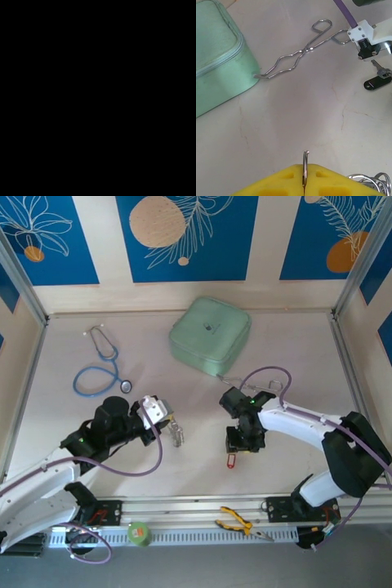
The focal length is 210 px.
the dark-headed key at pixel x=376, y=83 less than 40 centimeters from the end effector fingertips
Yes.
